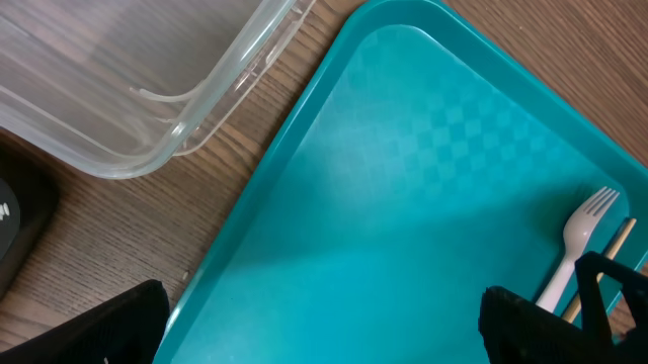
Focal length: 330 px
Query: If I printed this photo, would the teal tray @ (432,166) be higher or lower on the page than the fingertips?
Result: Higher
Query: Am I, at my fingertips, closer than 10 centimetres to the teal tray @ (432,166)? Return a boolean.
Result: False
